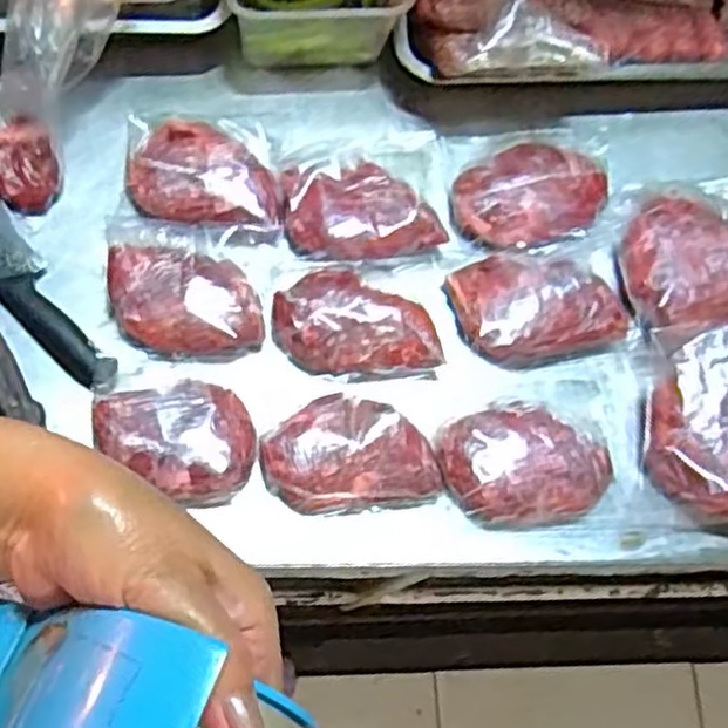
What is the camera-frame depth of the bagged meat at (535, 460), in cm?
65.8
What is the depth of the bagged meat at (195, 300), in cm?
68.6
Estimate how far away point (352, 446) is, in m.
0.642
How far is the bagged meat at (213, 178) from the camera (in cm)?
70.8
